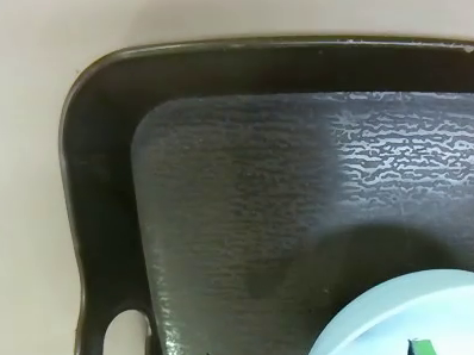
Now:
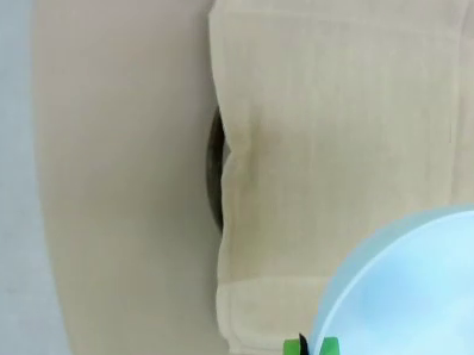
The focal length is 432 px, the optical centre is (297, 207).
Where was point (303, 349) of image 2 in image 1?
on the gripper
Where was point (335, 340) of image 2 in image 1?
on the gripper
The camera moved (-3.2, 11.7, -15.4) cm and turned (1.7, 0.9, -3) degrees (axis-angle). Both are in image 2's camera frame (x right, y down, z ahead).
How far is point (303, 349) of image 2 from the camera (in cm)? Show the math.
Match in image 1: it moves with the camera, so can't triangulate
Depth ≈ 13.4 cm
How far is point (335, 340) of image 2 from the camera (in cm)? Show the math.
Match in image 1: it moves with the camera, so can't triangulate
Depth ≈ 13.4 cm
